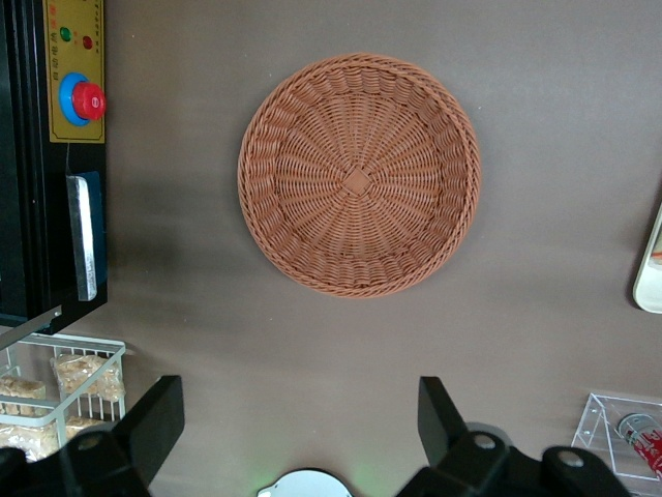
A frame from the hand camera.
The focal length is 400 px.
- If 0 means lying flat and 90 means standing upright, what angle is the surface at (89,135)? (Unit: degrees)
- Around 86°.
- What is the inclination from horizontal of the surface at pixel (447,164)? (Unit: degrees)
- Around 54°.
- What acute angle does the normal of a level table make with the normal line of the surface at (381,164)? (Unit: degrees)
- Around 1°.
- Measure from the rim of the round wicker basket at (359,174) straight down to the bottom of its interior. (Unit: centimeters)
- Around 4.4 centimetres.
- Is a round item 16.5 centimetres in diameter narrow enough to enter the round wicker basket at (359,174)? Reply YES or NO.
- YES.
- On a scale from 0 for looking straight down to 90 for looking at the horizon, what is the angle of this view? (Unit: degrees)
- Around 17°.
